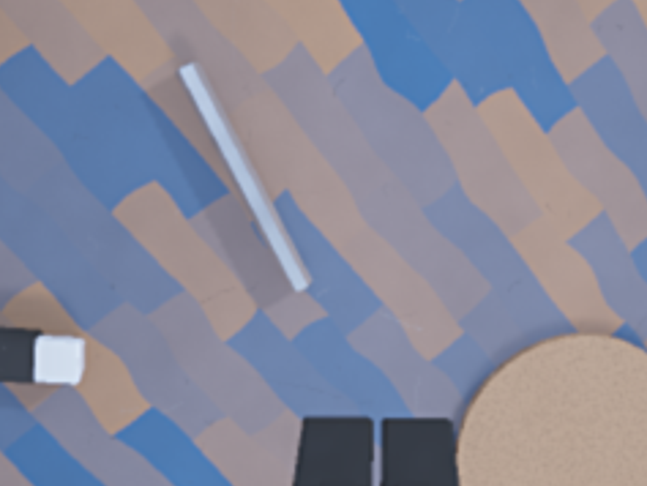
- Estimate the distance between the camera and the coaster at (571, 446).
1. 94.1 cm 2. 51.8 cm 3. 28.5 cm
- 3. 28.5 cm
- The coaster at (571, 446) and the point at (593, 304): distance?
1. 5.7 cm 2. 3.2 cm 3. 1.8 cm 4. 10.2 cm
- 1. 5.7 cm
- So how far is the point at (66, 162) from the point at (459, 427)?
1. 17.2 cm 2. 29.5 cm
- 1. 17.2 cm
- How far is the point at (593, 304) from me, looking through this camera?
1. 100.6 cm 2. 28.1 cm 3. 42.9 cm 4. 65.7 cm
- 2. 28.1 cm
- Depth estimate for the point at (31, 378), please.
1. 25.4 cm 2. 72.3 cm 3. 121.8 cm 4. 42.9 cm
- 1. 25.4 cm
